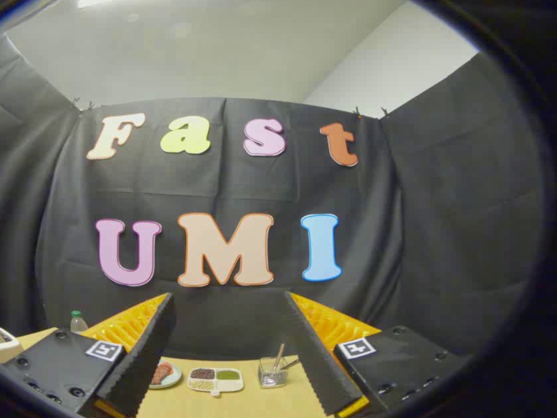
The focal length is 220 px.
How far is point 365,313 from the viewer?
870 mm

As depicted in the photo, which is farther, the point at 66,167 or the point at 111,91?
the point at 111,91

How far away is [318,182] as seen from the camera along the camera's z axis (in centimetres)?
98.6

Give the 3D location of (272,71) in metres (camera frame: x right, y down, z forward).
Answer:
(0.036, -2.072, 2.336)

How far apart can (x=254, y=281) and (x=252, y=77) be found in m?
2.830

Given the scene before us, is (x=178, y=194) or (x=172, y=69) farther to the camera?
(x=172, y=69)

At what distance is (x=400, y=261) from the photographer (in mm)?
1007

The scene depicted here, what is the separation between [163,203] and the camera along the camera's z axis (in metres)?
0.761

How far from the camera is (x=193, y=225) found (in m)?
0.760

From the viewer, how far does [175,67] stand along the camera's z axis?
6.148ft

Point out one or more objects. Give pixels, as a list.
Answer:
- plate [165,375]
- worktop [236,415]
- divided tray [215,381]
- glass [273,372]

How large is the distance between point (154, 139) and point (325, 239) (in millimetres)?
926

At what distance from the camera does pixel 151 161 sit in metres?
0.801

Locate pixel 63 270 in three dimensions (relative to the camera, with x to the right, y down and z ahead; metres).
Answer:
(-0.872, 0.304, 0.530)

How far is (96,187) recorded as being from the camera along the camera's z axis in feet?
2.267

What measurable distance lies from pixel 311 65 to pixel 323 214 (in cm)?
261.1

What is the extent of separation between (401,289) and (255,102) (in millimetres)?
1409

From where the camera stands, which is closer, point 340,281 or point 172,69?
point 340,281
